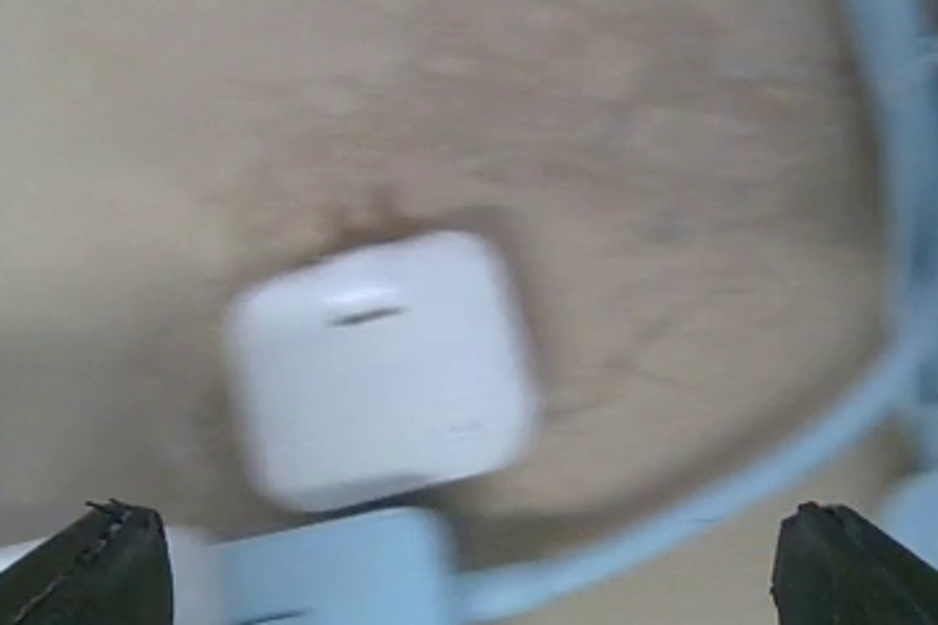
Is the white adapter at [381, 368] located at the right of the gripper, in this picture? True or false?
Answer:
false
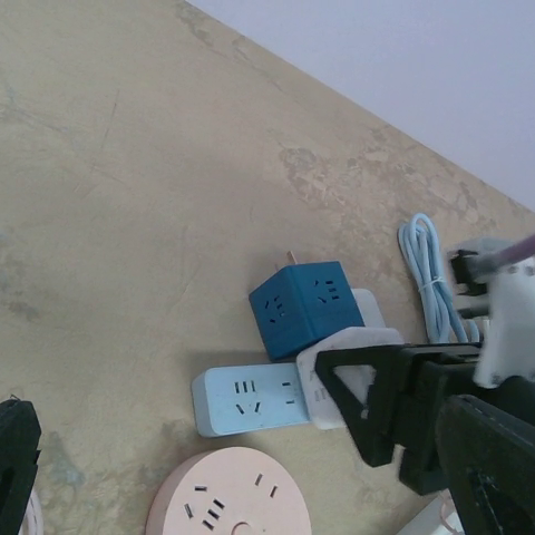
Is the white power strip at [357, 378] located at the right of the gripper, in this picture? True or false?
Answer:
true
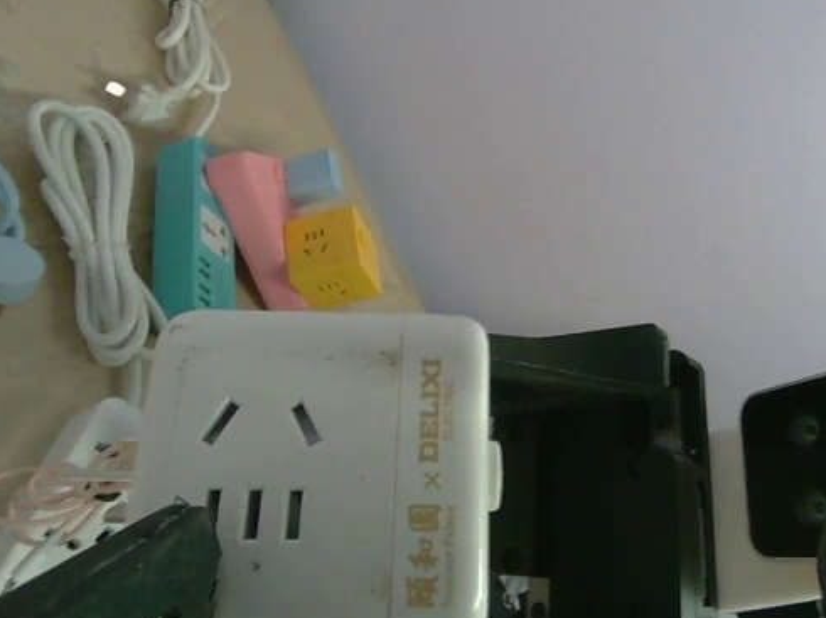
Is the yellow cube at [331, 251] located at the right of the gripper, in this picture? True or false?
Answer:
false
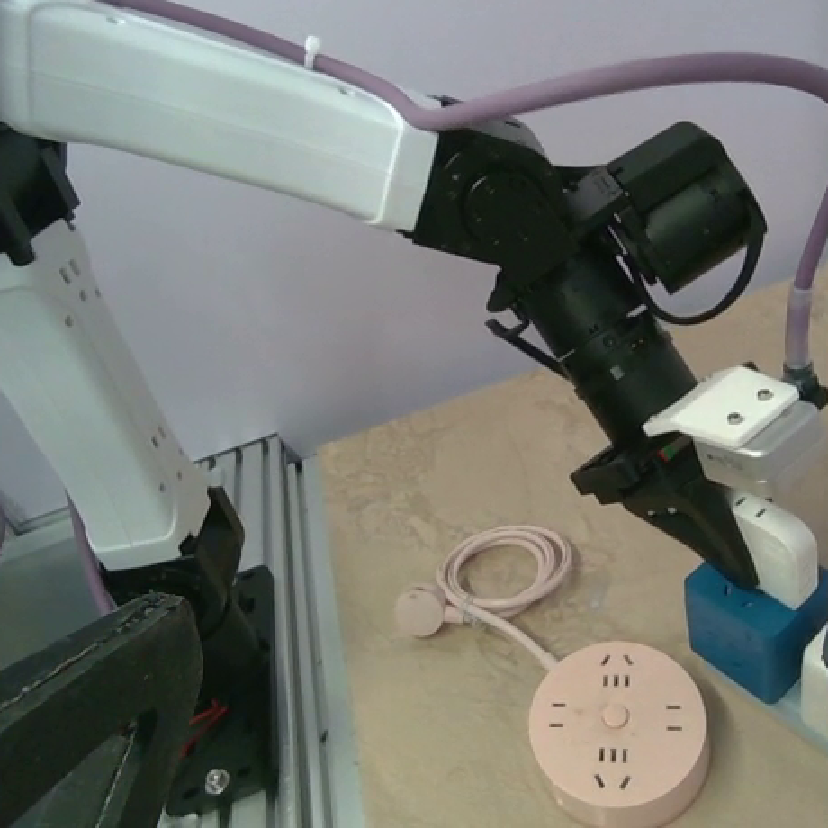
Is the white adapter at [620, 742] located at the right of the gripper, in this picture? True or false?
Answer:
true
